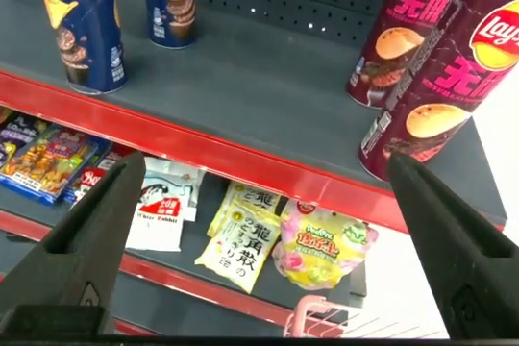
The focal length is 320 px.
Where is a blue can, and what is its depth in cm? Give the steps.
Position in the image: (169, 20)
Edge pixels: (148, 24), (193, 24)
Size in the image = 193 - 148 = 45 px
Physical size ≈ 5.8 cm
Distance = focal length × physical size / size in the image = 320 × 5.8 / 45 = 41.2 cm
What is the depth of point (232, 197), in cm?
76.1
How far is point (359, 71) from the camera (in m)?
0.40
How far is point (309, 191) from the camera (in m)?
0.34
